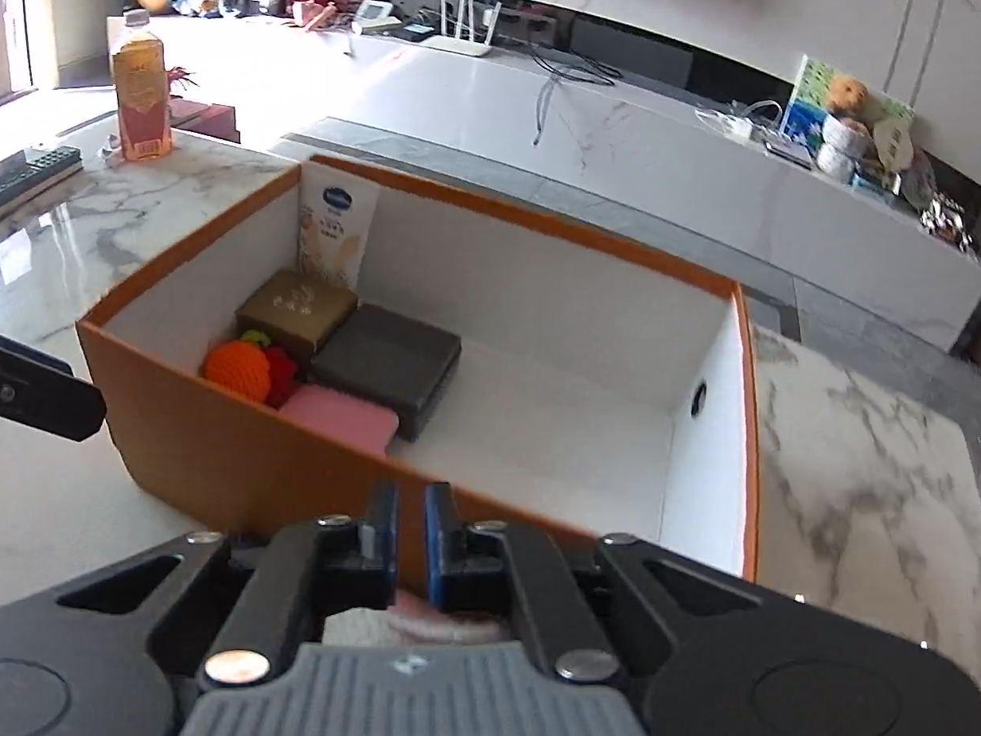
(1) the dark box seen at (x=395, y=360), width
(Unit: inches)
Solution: 3.0in
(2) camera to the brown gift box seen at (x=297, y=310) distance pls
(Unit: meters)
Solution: 0.372m
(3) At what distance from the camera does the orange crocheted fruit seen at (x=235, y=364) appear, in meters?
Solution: 0.336m
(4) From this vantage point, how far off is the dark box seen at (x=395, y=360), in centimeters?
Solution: 35.8cm
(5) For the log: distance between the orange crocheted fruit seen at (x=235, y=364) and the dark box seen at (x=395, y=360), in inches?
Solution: 3.7in
